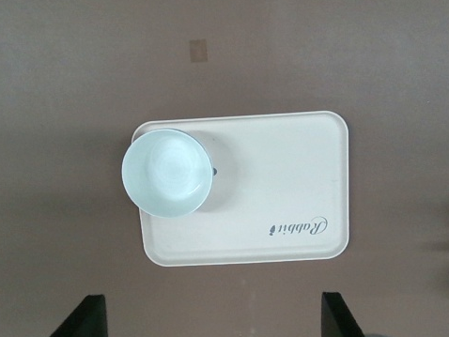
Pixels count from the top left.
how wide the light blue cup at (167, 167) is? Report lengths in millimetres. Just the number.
117
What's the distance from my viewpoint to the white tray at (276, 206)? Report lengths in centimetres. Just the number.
53.7
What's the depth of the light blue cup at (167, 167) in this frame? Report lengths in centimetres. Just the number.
51.6
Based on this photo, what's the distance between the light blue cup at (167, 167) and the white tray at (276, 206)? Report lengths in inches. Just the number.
6.6
